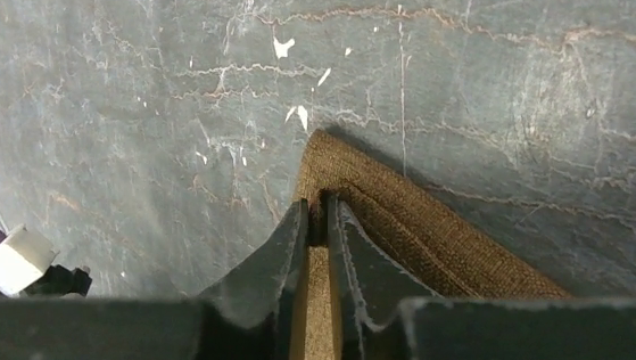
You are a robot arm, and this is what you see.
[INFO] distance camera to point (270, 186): 19 centimetres
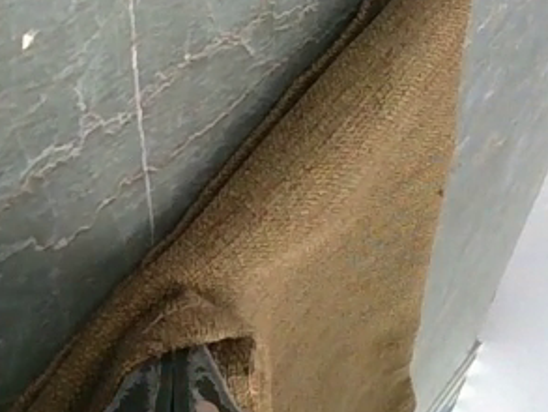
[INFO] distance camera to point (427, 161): 22 centimetres
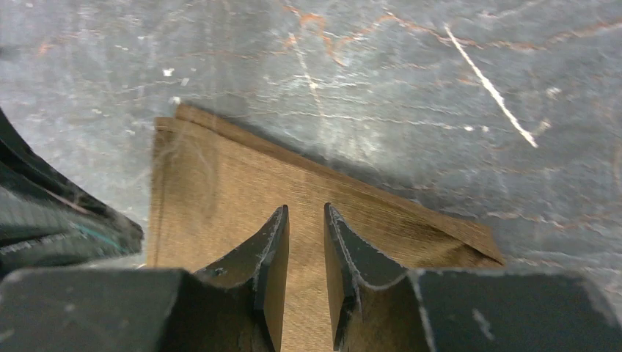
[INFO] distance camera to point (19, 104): 42 centimetres
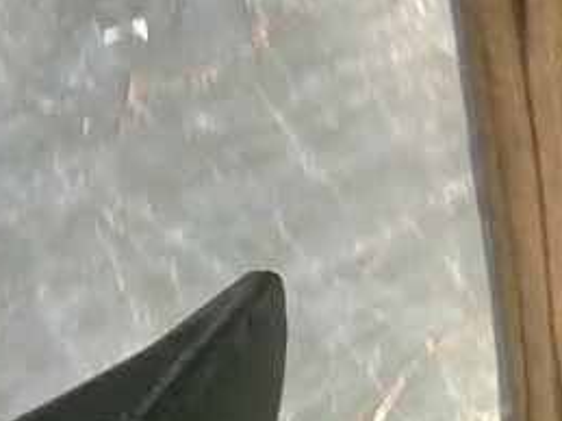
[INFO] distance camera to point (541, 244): 25 centimetres
